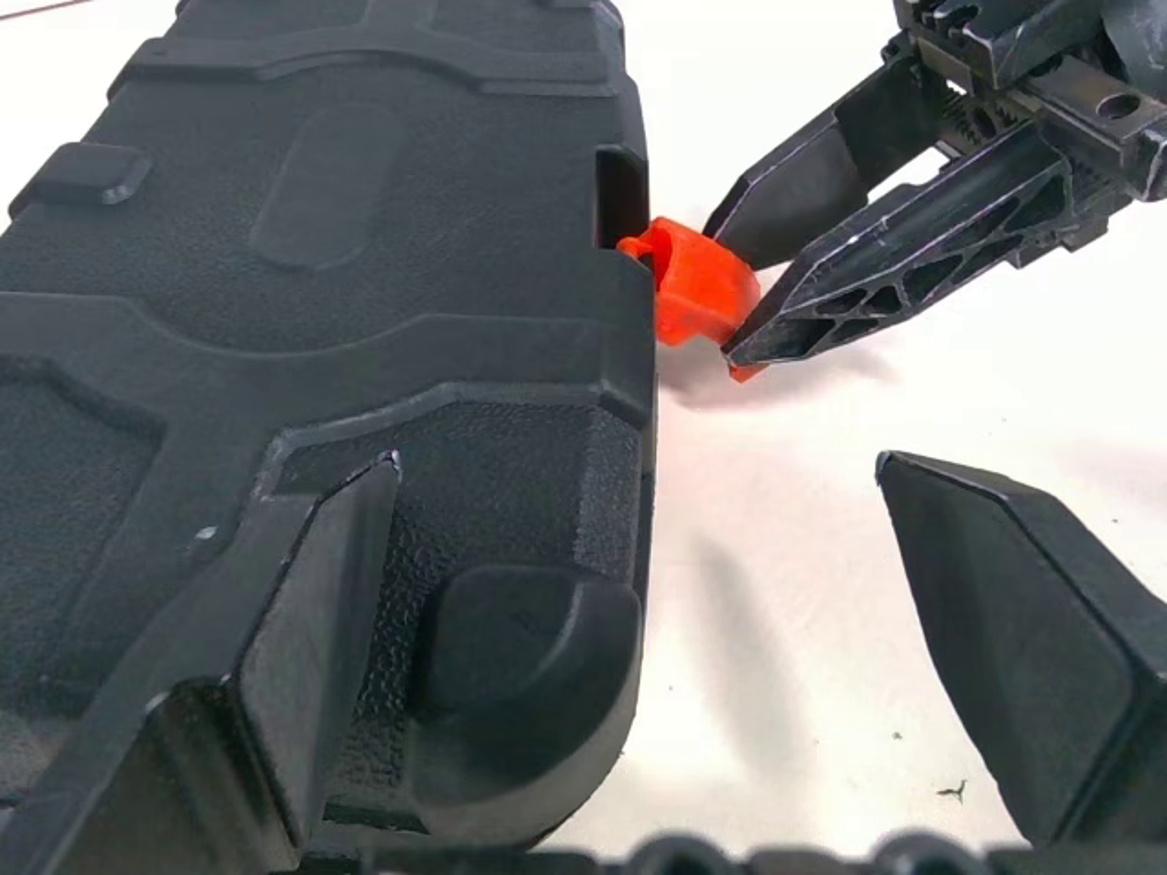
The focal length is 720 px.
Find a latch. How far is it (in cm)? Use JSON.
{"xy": [690, 281], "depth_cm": 16.4}
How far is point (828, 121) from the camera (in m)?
0.18
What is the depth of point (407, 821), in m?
0.10
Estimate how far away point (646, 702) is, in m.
0.15
